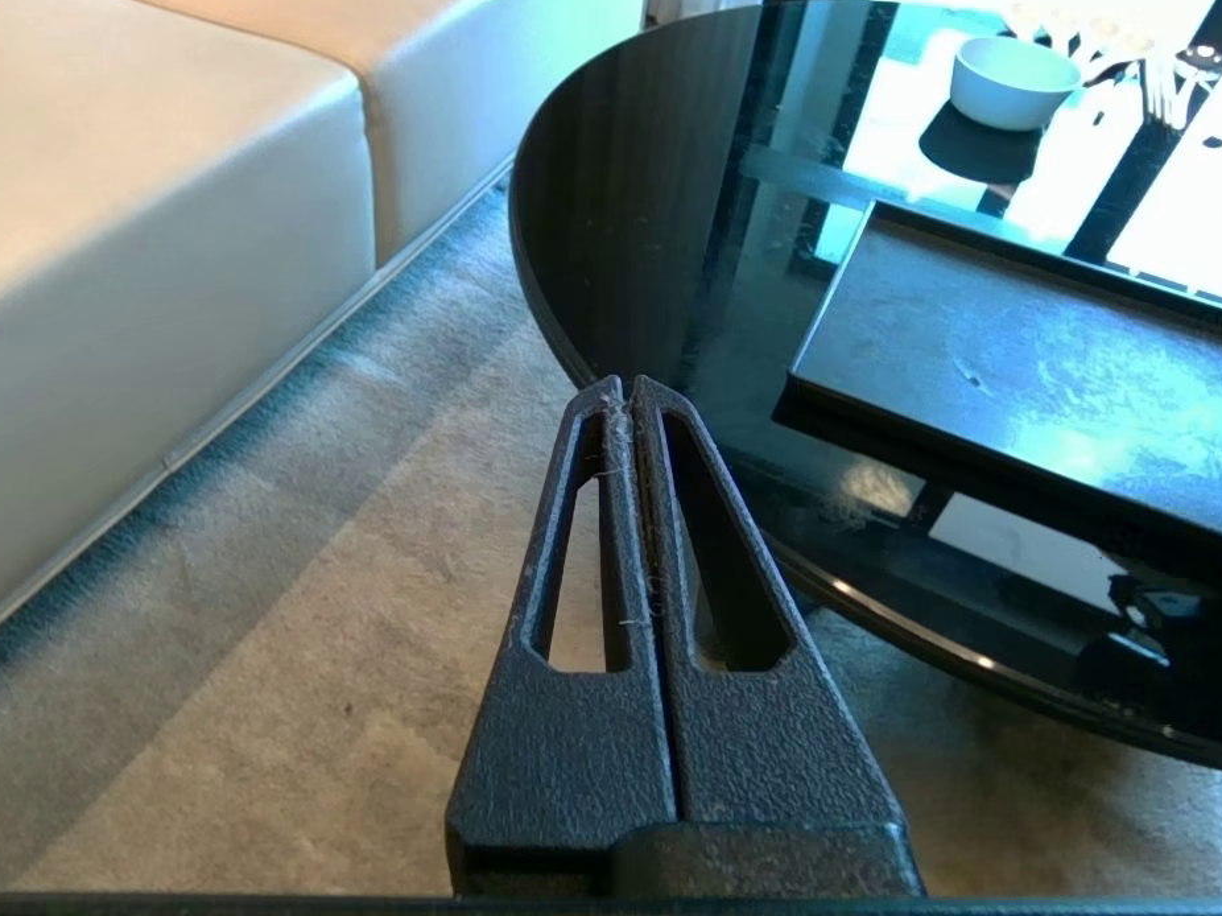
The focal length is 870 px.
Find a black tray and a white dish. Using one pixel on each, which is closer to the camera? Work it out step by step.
Black tray: at (1031, 376), depth ≈ 57.3 cm
White dish: at (1012, 75), depth ≈ 88.0 cm
Comparison: 57.3 < 88.0
Closer: black tray
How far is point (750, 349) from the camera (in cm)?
58.3
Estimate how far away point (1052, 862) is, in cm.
80.4
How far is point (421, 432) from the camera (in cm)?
114.2
